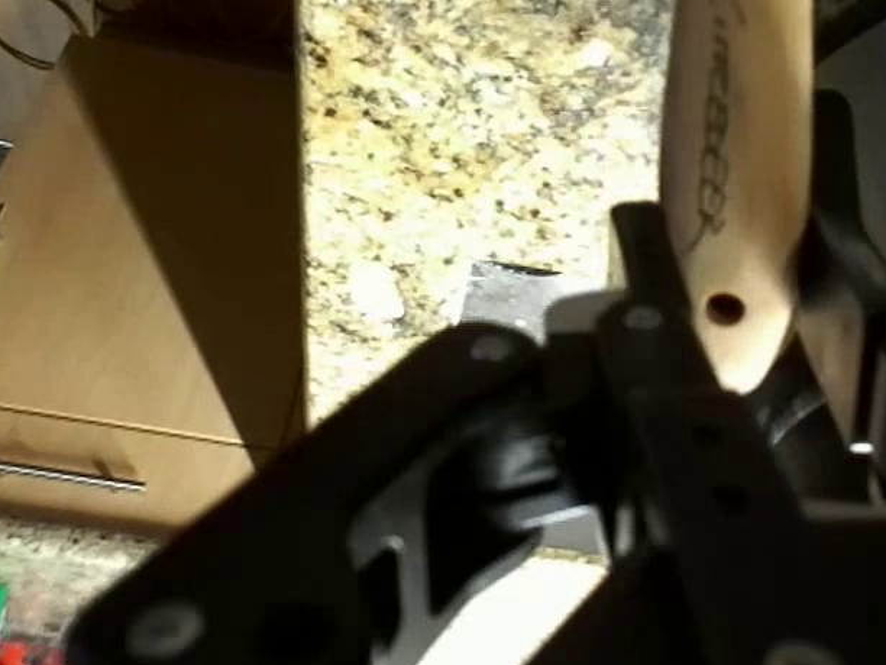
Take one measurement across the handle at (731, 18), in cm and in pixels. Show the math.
Actual span ≈ 2.1 cm
Endpoints: (674, 16), (811, 23)
Apparent span = √((811 − 674)² + (23 − 16)²) = 137 px
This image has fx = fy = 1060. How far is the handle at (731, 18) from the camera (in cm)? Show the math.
Distance = focal length × actual span / apparent span = 1060 × 2.1 / 137 = 16.2 cm
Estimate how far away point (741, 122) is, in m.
0.16
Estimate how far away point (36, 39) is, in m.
1.80
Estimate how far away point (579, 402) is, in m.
0.12
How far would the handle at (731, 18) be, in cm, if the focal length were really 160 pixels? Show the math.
Distance = focal length × actual span / apparent span = 160 × 2.1 / 137 = 2.5 cm
